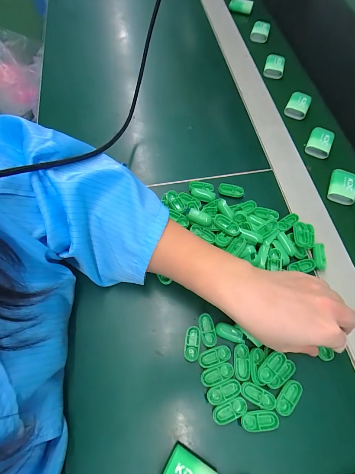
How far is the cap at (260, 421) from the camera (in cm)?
24.4
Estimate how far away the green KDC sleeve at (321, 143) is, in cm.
40.8
